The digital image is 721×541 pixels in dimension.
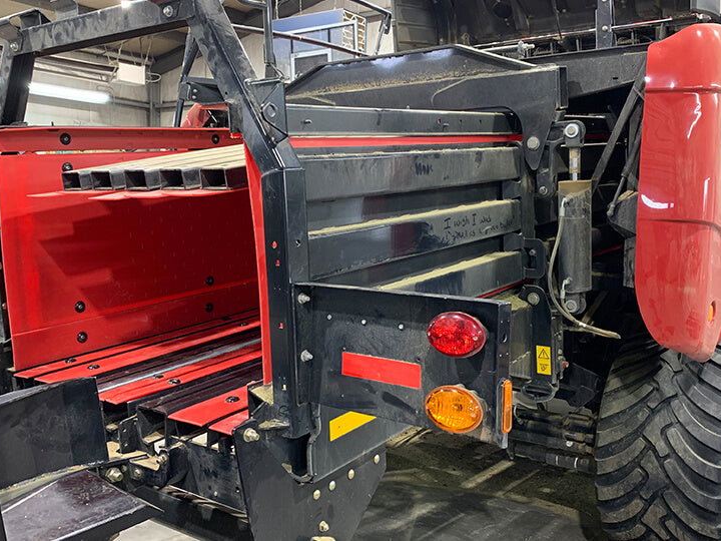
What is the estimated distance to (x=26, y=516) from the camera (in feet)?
4.77

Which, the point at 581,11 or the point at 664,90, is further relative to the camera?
the point at 581,11

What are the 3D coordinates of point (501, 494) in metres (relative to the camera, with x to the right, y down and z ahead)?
(0.72, 1.15, 3.90)

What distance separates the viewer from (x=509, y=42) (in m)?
4.54

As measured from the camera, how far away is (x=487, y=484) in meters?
4.02

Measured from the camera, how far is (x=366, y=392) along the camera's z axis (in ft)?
6.25

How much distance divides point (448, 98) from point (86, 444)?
187 cm

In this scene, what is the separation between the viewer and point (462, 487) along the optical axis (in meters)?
3.98

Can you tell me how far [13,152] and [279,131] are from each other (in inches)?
61.9

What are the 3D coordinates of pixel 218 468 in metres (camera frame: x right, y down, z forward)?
(-0.40, 0.57, 2.19)

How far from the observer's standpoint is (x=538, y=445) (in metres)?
3.40

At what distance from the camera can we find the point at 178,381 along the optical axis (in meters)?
2.87

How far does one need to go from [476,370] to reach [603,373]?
1.92m

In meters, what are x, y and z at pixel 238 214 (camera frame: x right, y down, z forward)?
(-0.62, -0.28, 3.91)

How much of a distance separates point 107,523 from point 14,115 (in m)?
2.08

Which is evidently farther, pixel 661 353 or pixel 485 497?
pixel 485 497

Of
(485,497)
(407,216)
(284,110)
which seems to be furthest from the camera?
(485,497)

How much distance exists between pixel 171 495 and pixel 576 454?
6.32ft

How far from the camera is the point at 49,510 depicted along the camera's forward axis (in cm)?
149

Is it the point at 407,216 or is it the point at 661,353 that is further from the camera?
the point at 661,353

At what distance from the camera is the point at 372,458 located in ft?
7.74

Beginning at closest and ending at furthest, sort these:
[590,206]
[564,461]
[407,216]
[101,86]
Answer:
[407,216], [590,206], [564,461], [101,86]

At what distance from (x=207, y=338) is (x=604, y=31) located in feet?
7.44
